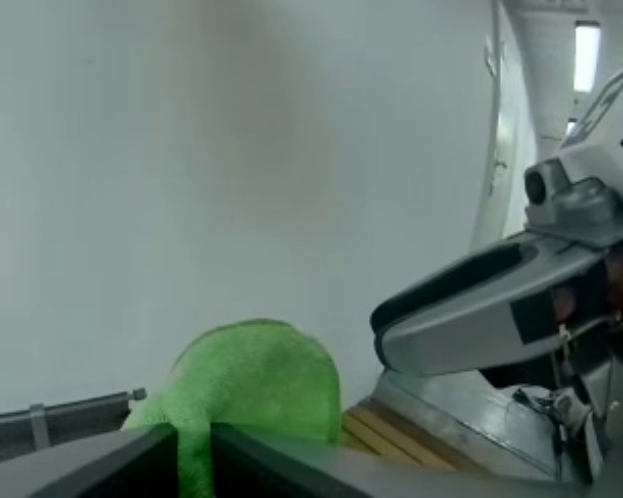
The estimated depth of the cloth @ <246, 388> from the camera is 4 inches.
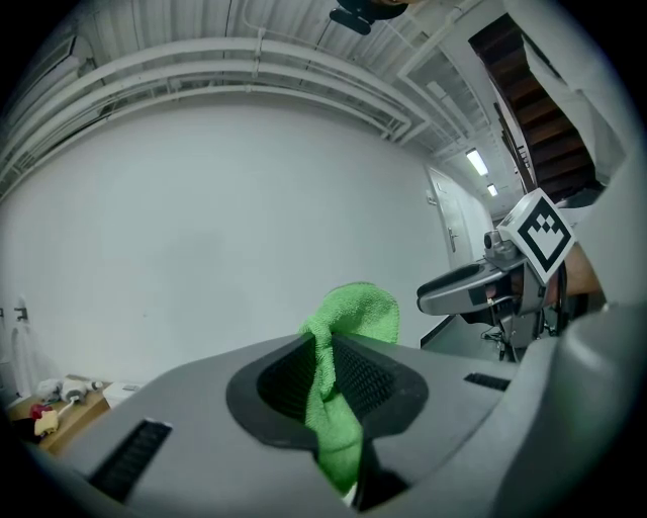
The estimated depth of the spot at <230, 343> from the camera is 26 inches.
